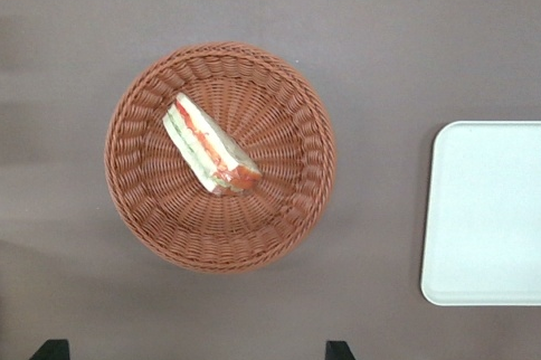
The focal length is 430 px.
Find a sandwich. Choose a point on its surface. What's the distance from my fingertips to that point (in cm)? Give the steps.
Where the fingertips would meet: at (201, 347), depth ≈ 16.3 cm
Sandwich: at (209, 148), depth ≈ 49.3 cm
Ahead = object depth − fingertip depth = 49.3 − 16.3 = 33.0 cm
Right of the fingertips ≈ -1.5 cm
Down from the fingertips ≈ -12.1 cm
Straight-line distance = √(ahead² + right² + down²) = √(33.0² + (-1.5)² + (-12.1)²) = 35.2 cm
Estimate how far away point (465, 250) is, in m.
0.620
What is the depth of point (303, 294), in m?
0.641
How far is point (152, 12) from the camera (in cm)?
56.6
